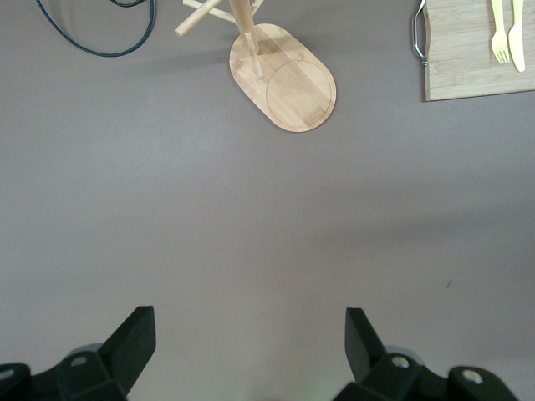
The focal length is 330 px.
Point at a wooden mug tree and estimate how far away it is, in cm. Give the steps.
Position in the image: (285, 79)
Edge pixels: (236, 80), (283, 29)
Apparent span = sqrt((283 - 236)**2 + (80 - 29)**2) = 69 px
True span ~ 12.3 cm
Depth = focal length * true span / apparent span = 330 * 12.3 / 69 = 58.8 cm
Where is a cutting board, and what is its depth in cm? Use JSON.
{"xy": [463, 68], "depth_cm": 57.3}
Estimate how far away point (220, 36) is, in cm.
59.5
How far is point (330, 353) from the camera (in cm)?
67.3
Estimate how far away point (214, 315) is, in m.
0.669
